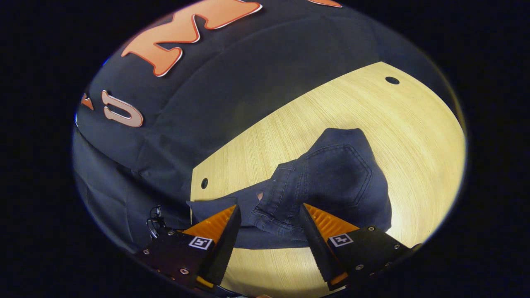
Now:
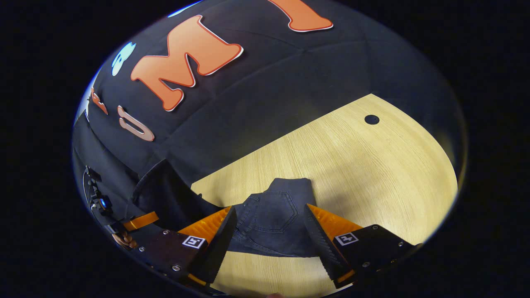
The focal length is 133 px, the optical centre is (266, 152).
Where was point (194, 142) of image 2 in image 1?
[192, 114]
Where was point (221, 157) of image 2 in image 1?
[227, 130]
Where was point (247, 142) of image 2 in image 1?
[259, 106]
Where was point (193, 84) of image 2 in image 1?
[196, 39]
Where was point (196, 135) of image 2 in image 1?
[196, 103]
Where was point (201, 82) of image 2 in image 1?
[207, 37]
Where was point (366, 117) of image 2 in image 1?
[386, 78]
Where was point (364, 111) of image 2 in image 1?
[381, 73]
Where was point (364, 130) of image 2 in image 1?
[387, 91]
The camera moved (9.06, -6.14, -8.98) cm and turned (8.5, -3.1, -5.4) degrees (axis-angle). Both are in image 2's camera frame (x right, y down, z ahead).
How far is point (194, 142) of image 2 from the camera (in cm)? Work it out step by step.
Match in image 1: (192, 114)
Lens distortion: too large to triangulate
Estimated depth ≈ 50.1 cm
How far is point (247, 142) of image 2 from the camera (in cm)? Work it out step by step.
Match in image 1: (259, 106)
Lens distortion: too large to triangulate
Estimated depth ≈ 53.0 cm
